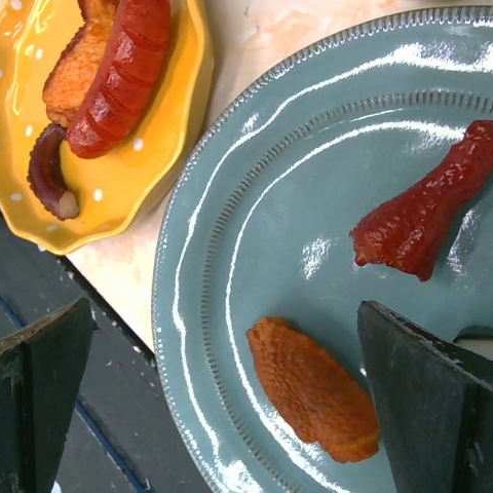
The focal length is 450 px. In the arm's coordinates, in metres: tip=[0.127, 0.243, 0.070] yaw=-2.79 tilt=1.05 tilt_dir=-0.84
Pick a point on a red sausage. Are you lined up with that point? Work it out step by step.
Red sausage: at (118, 97)
Going straight down, the gripper lands at: (292, 304)
Error right in the picture ≈ -0.081 m
Error up in the picture ≈ 0.100 m
Picture right, in the arm's axes = (cos(yaw), sin(yaw)) = (cos(-2.79), sin(-2.79)) = (-0.939, -0.344)
Picture up, in the arm's axes = (-sin(yaw), cos(yaw)) = (0.344, -0.939)
Move = error right × picture right + error up × picture up = -0.081 × (-0.939, -0.344) + 0.100 × (0.344, -0.939) = (0.110, -0.066) m
Goal = tip + move = (0.127, 0.243) + (0.110, -0.066) = (0.237, 0.177) m
Distance to move = √(0.110² + (-0.066)²) = 0.128 m
Lined up (within 0.02 m)? 0.128 ≥ 0.02, so no
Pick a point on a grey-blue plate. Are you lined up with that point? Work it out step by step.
Grey-blue plate: at (348, 120)
Going straight down, the gripper lands at: (292, 304)
Error right in the picture ≈ 0.028 m
Error up in the picture ≈ 0.074 m
Picture right, in the arm's axes = (cos(yaw), sin(yaw)) = (cos(-2.79), sin(-2.79)) = (-0.939, -0.344)
Picture up, in the arm's axes = (-sin(yaw), cos(yaw)) = (0.344, -0.939)
Move = error right × picture right + error up × picture up = 0.028 × (-0.939, -0.344) + 0.074 × (0.344, -0.939) = (-0.001, -0.079) m
Goal = tip + move = (0.127, 0.243) + (-0.001, -0.079) = (0.126, 0.164) m
Distance to move = √((-0.001)² + (-0.079)²) = 0.079 m
Lined up (within 0.02 m)? 0.079 ≥ 0.02, so no
